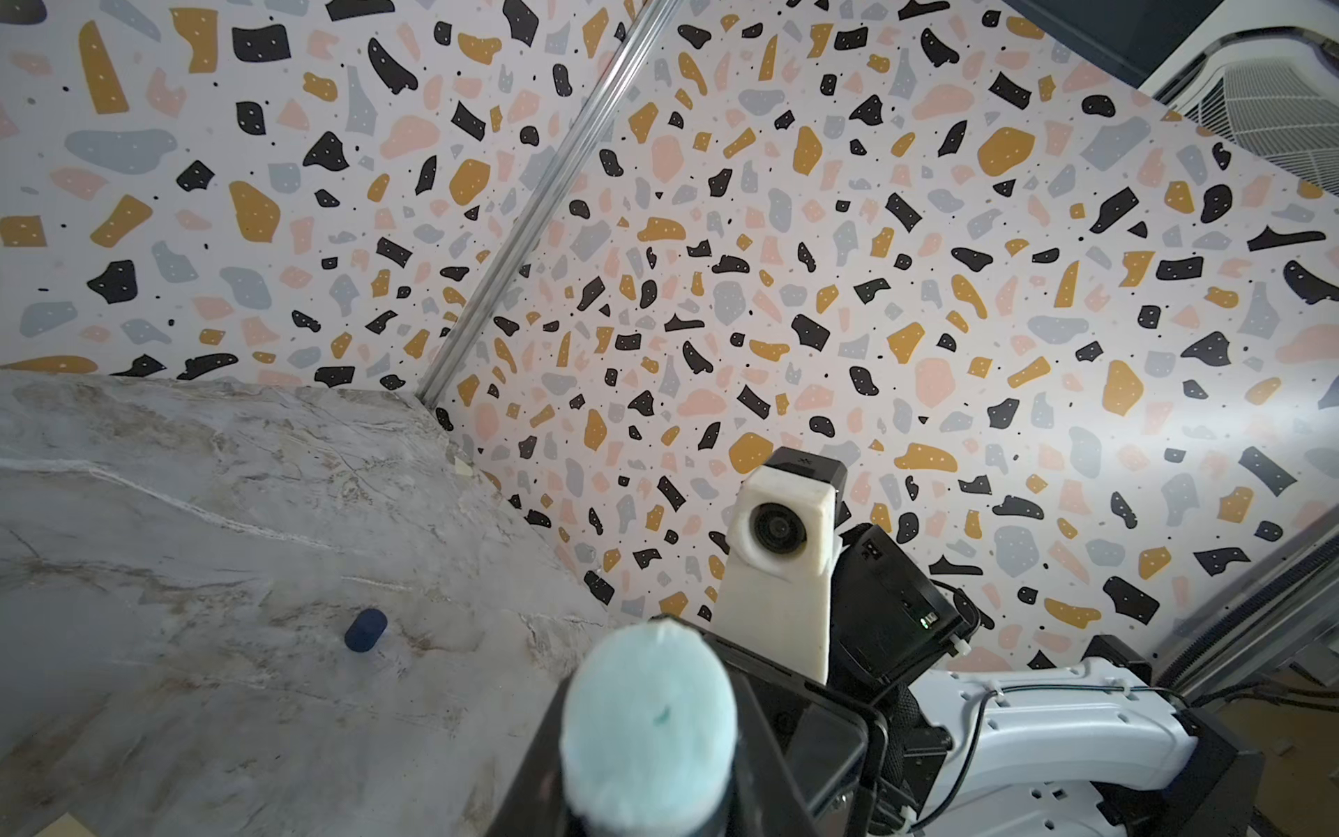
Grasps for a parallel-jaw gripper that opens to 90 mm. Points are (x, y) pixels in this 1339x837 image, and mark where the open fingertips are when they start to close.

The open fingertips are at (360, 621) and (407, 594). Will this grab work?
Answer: No

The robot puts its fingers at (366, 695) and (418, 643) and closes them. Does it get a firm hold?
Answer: No

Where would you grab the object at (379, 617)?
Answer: [[337, 623], [387, 648]]

